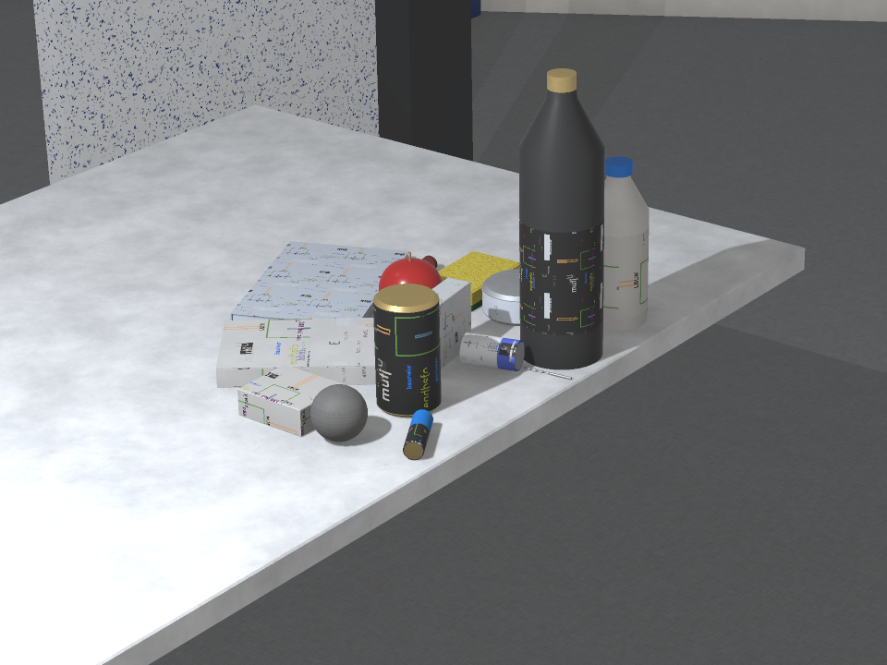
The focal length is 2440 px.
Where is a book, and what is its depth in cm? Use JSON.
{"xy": [298, 349], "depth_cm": 255.5}
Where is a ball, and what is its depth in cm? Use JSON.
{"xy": [339, 413], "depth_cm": 237.3}
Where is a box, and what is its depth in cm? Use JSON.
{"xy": [283, 399], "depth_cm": 242.7}
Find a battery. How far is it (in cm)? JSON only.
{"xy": [418, 434], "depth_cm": 237.2}
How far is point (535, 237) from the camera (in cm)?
249.7
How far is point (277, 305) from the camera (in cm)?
268.4
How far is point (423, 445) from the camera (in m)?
2.363
